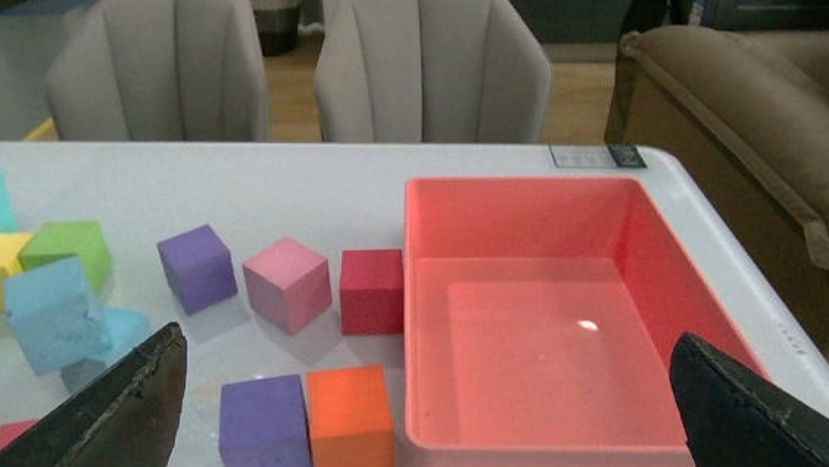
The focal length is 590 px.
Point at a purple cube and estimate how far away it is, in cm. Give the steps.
Pixel: (264, 417)
Endpoints: (220, 441), (307, 429)
Span in pixels = √((307 - 220)² + (441 - 429)²) = 88 px
Real span ≈ 6.2 cm
Distance from the camera = focal length × real span / span in pixels = 590 × 6.2 / 88 = 41.6 cm
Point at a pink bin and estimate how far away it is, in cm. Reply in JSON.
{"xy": [554, 290], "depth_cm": 62.8}
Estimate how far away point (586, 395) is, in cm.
50.9
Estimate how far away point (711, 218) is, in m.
0.75
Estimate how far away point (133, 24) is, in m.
1.17
